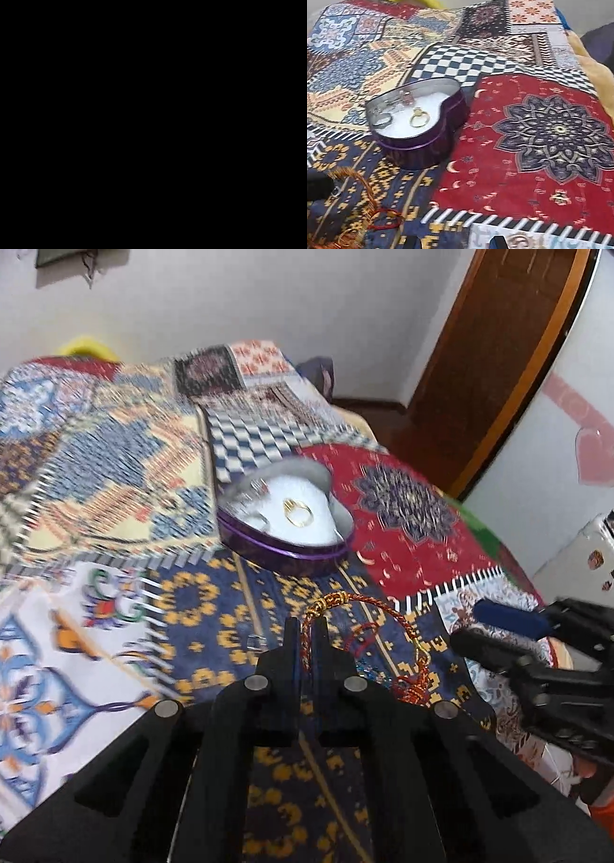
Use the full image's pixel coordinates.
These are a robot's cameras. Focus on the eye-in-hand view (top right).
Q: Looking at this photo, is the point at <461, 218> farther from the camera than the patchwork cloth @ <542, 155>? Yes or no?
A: no
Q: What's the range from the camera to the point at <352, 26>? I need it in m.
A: 0.601
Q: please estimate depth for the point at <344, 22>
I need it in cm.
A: 60.7
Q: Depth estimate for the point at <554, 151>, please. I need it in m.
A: 0.202
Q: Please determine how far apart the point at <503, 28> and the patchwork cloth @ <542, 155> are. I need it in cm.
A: 49.4
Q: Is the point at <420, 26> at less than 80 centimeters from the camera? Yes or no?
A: yes
